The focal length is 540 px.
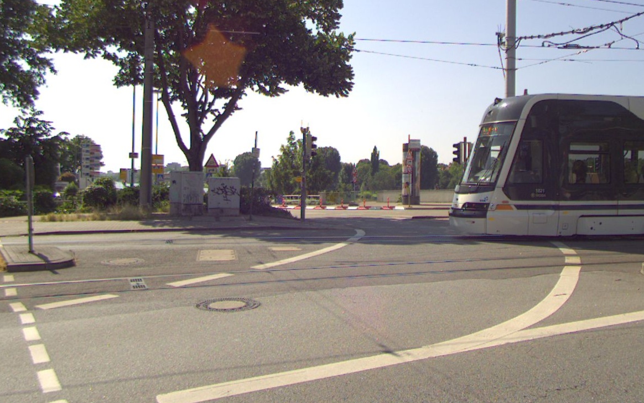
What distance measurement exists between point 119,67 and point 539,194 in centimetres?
2090

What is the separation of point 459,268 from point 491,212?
5.50m

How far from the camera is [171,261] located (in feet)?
30.2

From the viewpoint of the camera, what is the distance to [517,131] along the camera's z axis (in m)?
14.0

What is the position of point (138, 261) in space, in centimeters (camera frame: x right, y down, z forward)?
(-307, 96, 908)

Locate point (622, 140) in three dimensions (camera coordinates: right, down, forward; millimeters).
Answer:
(7664, -1493, 14065)

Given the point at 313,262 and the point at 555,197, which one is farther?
the point at 555,197

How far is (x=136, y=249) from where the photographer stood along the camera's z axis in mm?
10425

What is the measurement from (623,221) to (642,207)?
648mm

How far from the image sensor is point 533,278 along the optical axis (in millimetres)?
7990

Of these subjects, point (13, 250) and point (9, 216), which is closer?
point (13, 250)

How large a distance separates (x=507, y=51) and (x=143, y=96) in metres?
13.3

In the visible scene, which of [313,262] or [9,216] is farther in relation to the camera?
[9,216]

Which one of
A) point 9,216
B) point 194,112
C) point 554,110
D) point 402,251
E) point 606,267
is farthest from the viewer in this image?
point 194,112

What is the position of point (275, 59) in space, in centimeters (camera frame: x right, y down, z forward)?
(-201, -589, 2316)

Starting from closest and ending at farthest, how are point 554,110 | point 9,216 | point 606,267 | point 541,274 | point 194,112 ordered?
point 541,274, point 606,267, point 554,110, point 9,216, point 194,112

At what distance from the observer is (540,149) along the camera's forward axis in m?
14.4

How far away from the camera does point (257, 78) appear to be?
85.8ft

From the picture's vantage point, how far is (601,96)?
13.9 meters

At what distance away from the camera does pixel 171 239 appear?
1210 cm

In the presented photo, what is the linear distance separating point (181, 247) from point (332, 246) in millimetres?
3040

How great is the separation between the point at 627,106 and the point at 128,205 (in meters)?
15.5

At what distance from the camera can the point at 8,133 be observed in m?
32.4
